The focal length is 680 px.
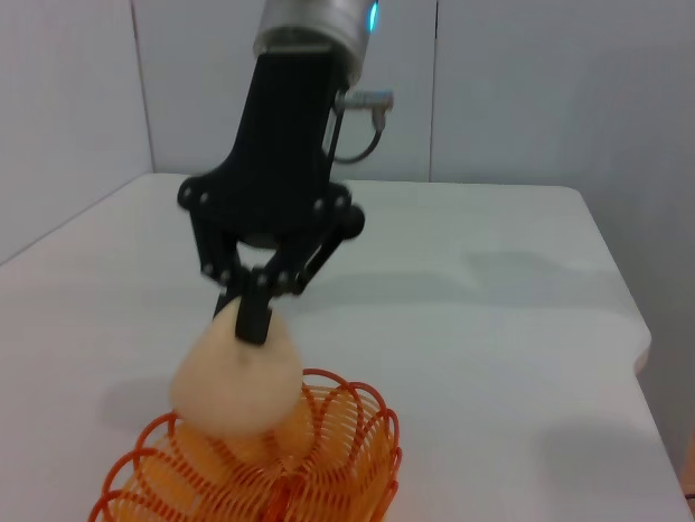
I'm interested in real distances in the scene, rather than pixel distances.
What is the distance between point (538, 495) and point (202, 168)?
26.42 inches

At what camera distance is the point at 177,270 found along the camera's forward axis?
648 millimetres

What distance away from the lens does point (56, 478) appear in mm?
388

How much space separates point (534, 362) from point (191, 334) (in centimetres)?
26.2

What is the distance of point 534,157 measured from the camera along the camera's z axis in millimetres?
857

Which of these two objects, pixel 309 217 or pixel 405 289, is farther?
pixel 405 289

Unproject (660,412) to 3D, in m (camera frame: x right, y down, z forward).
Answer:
(0.433, 0.210, 0.957)

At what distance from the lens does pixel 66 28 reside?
0.708 metres

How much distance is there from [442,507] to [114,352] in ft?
0.899

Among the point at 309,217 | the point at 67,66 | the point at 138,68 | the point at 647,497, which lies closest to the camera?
the point at 309,217

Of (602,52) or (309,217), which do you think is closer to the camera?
(309,217)

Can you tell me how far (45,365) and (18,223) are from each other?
0.226 metres

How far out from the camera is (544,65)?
80.8 cm

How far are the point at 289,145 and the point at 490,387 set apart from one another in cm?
24.2

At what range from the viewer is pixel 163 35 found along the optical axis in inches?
33.36

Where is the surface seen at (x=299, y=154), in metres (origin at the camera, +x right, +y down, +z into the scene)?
(-0.023, -0.051, 0.322)

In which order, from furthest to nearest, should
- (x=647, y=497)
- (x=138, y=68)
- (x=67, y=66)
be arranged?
(x=138, y=68) → (x=67, y=66) → (x=647, y=497)

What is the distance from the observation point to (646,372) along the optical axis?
93.5cm

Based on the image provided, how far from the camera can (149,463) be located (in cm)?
33.7

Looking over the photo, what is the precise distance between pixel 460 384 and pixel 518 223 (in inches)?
13.26

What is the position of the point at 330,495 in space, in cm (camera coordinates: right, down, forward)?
(-0.9, 12.6, 36.6)

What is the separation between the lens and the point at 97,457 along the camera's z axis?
15.92 inches
